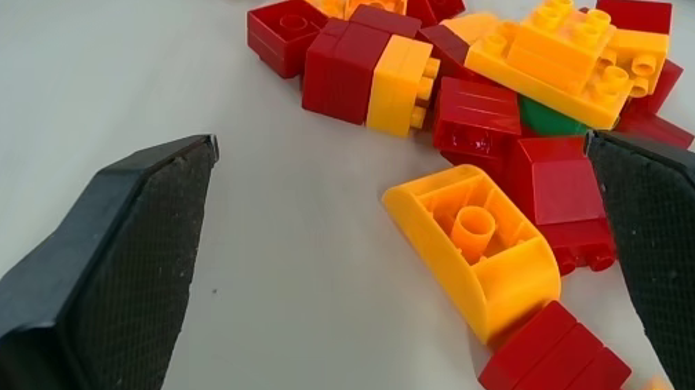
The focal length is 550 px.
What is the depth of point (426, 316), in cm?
16.9
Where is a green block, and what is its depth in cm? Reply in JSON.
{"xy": [548, 123], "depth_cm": 21.0}
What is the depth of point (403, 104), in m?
0.21
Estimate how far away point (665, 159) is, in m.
0.08
